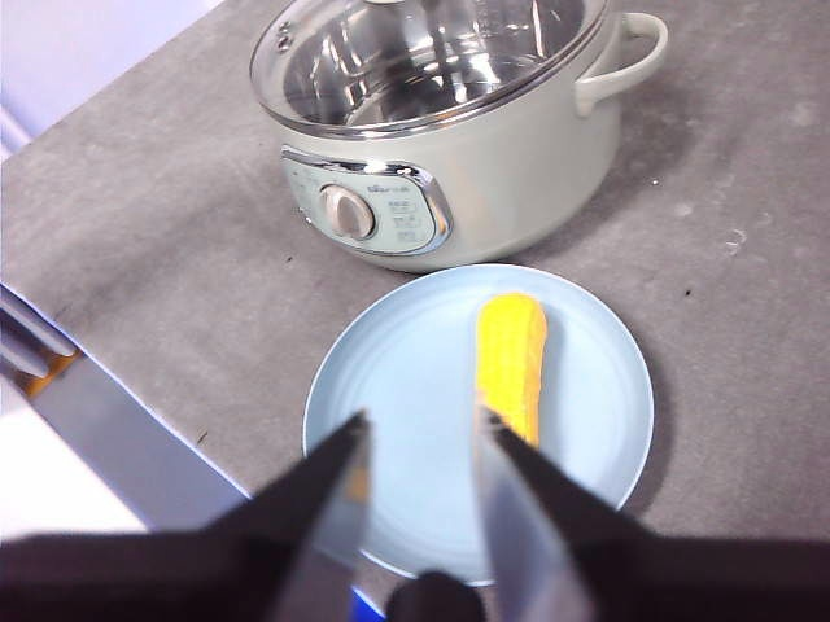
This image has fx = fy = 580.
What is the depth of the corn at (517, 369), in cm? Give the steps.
Physical size ≈ 3.6 cm
Opposite edges: (478, 368), (541, 370)
Size in pixels = √((541 − 478)² + (370 − 368)²) = 63 px
Depth = focal length × physical size / size in pixels = 580 × 3.6 / 63 = 33.1 cm
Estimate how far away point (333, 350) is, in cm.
37.6
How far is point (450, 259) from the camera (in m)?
0.388
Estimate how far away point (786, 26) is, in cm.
49.2
